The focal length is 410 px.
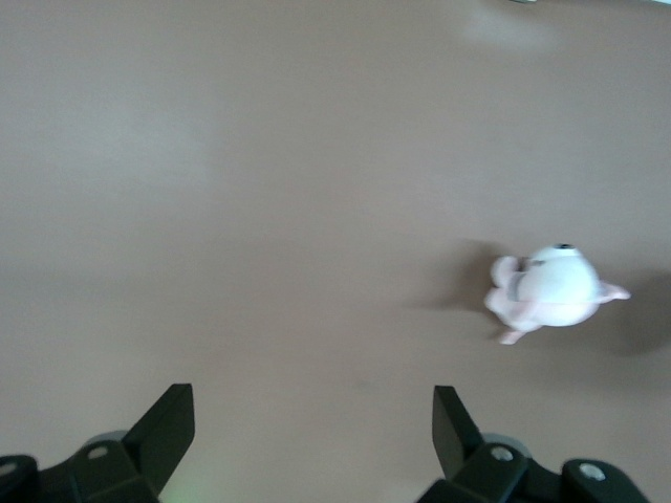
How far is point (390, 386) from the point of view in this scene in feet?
2.253

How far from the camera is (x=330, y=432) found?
0.689 m

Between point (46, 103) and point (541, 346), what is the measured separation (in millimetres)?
865

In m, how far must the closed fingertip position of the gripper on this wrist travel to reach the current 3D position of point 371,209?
0.499

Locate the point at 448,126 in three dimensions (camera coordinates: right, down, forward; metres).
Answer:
(0.171, -0.203, 0.633)

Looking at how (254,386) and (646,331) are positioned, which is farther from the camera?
(646,331)

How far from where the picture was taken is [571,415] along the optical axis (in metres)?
0.731

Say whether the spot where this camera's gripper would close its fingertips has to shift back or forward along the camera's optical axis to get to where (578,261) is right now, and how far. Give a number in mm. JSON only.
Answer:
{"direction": "forward", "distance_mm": 368}

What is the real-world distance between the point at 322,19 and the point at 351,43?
5.4 cm

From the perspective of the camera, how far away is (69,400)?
0.636 metres

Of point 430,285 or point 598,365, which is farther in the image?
point 598,365

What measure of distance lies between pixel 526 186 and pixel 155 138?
1.909 ft

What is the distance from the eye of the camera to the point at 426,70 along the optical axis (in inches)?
24.31

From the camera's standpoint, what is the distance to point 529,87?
637 mm

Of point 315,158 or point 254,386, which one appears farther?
point 254,386

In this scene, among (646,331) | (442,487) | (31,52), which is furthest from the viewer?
(646,331)

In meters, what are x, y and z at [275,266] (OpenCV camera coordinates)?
(-0.099, 0.017, 0.637)

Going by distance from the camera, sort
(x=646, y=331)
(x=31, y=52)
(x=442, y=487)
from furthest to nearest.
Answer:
(x=646, y=331) > (x=31, y=52) > (x=442, y=487)

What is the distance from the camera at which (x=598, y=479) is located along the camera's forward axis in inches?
3.68

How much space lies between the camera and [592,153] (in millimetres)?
664

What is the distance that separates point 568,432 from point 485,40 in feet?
2.270

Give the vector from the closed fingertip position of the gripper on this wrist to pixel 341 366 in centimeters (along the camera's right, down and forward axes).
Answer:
(1.4, 12.0, 50.9)

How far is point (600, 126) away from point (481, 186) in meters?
0.221

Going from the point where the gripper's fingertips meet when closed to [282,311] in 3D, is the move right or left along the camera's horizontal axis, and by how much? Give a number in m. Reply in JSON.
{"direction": "left", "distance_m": 0.079}

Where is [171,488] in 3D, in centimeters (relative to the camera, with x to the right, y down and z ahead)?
(-28.1, 39.1, 67.6)

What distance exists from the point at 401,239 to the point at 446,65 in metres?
0.275

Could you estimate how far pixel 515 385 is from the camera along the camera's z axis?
711 millimetres
